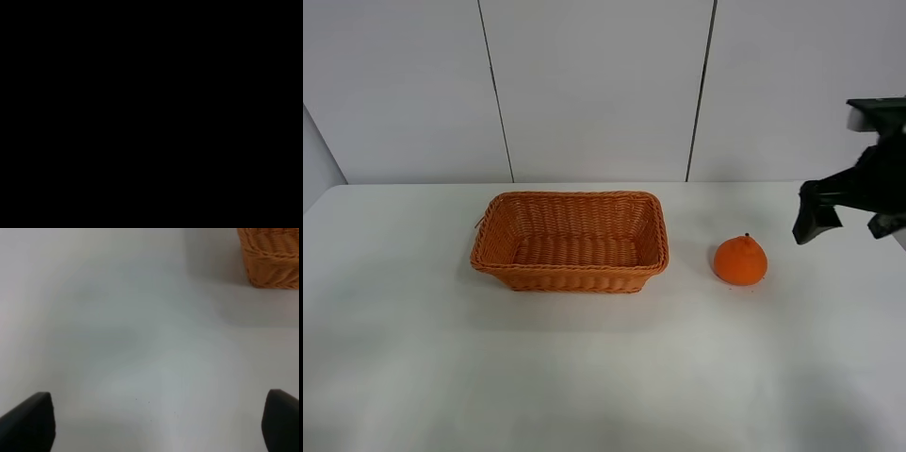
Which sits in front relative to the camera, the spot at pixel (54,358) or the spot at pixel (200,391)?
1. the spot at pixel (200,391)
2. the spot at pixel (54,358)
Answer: 1
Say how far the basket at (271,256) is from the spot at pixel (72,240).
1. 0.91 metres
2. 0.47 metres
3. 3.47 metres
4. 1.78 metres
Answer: 2
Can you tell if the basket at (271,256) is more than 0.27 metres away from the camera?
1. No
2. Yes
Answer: 2
